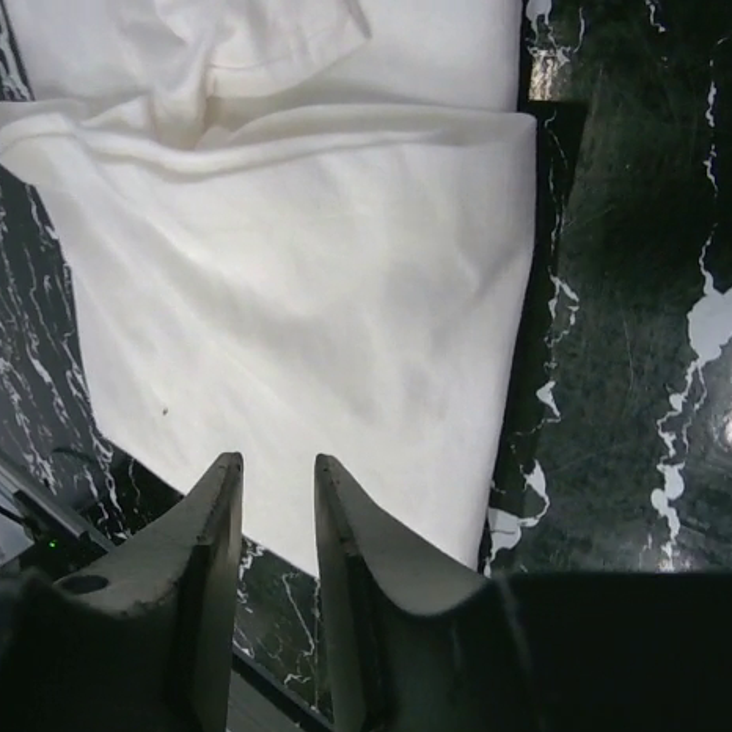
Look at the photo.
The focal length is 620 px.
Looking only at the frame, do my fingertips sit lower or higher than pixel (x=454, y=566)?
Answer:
higher
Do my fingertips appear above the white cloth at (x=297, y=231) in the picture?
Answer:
no
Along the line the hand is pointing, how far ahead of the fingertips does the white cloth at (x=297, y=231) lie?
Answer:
8.3 centimeters
